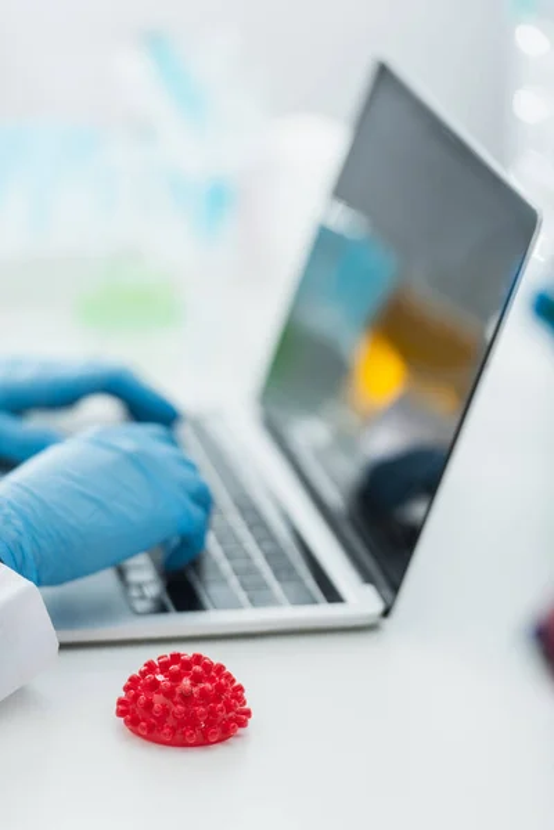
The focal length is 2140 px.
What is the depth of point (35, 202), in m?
1.502
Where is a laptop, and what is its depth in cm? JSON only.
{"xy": [342, 400], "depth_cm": 121.6}
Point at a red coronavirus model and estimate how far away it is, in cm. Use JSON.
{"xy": [183, 702], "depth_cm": 94.2}
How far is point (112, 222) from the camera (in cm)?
151.4
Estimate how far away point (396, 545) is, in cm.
107.8
